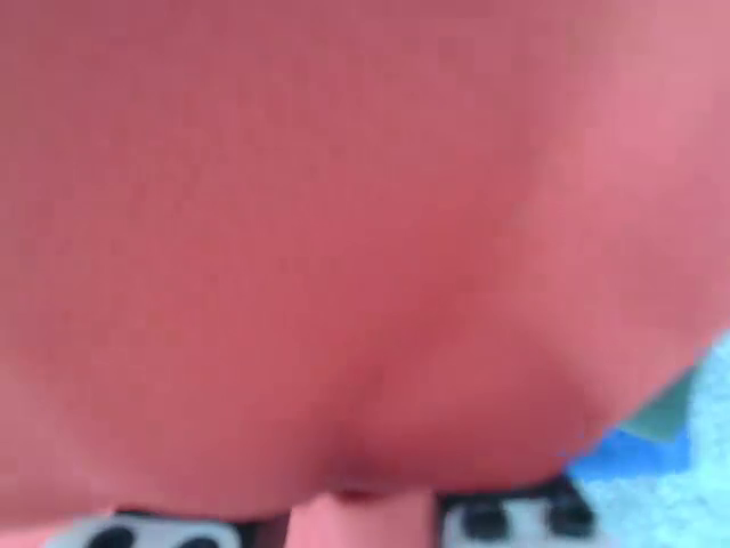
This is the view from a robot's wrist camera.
Compute the depth of the spot at pixel (x=580, y=531) in camera coordinates.
Answer:
Roughly 7.6 centimetres
